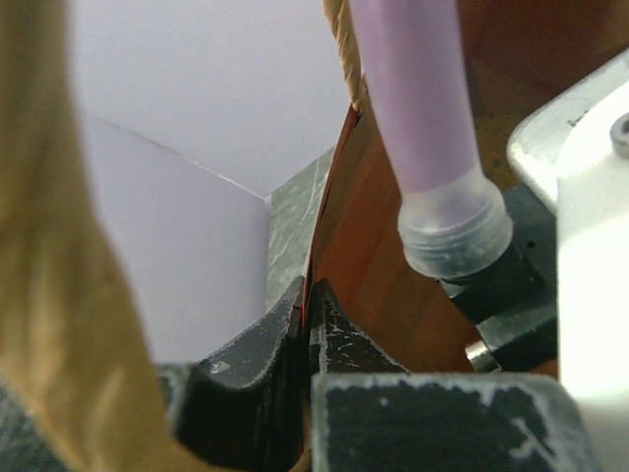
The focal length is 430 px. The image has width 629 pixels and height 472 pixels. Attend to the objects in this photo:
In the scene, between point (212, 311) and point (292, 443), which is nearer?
point (292, 443)

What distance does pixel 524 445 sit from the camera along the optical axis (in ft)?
0.10

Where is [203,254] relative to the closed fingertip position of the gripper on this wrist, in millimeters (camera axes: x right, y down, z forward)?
(-155, 7, 456)

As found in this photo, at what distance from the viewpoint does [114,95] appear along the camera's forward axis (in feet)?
1.78

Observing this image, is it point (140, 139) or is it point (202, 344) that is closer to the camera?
point (202, 344)

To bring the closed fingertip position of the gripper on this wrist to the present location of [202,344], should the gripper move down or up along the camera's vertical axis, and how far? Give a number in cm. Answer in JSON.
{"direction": "down", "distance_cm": 12.1}

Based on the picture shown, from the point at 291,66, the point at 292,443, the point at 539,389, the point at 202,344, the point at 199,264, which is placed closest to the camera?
the point at 539,389

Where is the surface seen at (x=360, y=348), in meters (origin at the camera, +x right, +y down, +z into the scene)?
(0.010, 0.023, 0.087)

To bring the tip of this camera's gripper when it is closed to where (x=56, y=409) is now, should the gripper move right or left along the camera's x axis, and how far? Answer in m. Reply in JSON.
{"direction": "left", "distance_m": 0.019}

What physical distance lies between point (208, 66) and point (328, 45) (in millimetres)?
143

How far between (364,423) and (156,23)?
1.682 ft

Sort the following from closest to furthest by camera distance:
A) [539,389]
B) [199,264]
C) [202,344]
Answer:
1. [539,389]
2. [202,344]
3. [199,264]

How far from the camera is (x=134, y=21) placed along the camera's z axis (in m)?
0.45

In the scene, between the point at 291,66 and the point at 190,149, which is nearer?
the point at 291,66

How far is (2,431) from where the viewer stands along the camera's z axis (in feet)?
0.10

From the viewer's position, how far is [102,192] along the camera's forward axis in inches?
21.38

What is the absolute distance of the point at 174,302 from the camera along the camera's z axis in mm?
546

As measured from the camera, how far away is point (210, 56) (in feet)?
1.60

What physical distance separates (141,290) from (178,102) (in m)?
0.24

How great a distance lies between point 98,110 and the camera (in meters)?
0.56

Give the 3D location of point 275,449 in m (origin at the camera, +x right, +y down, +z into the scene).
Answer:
(-0.006, 0.032, 0.062)

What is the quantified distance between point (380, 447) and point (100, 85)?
1.964 ft

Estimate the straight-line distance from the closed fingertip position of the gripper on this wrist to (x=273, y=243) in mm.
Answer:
498

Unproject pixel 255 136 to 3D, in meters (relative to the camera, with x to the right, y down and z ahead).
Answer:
(-0.083, -0.141, 0.604)

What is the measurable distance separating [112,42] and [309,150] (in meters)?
0.28

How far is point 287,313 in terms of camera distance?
11.1 cm

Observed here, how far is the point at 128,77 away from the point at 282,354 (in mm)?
528
